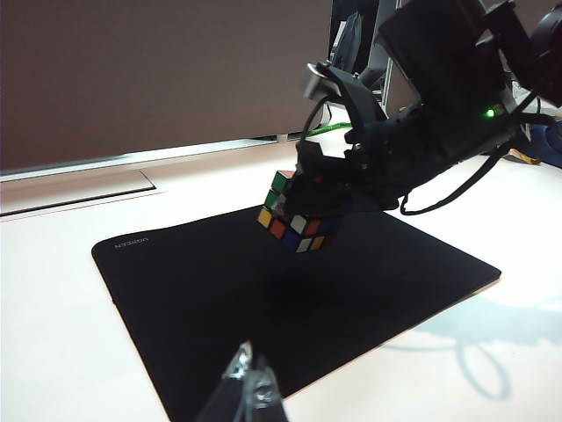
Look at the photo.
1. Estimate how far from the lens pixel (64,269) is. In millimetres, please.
417 mm.
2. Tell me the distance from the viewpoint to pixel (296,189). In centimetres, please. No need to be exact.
34 cm.
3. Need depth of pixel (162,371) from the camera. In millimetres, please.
299 mm.
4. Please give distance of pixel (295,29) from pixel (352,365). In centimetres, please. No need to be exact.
66 cm.
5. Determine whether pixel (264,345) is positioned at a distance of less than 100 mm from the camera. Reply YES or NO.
NO.
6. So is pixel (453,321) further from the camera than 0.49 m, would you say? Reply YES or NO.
NO.
